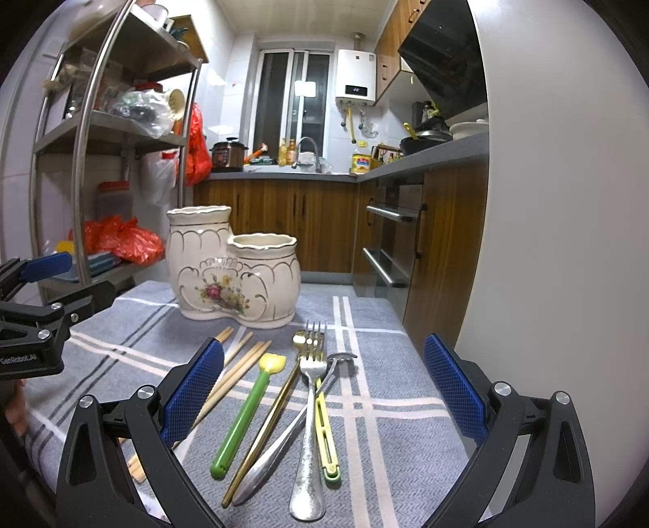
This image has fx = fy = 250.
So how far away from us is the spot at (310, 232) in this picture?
Roughly 171.0 cm from the viewpoint.

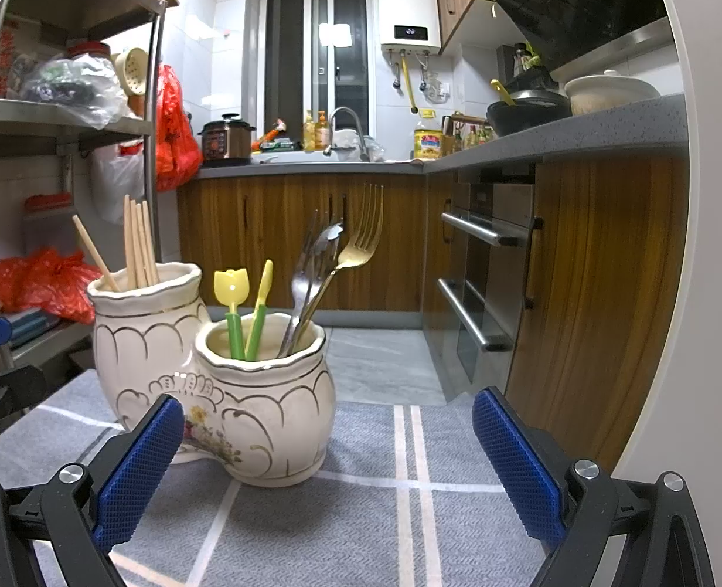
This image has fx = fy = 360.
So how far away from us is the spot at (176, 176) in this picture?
Roughly 132.0 cm from the viewpoint.

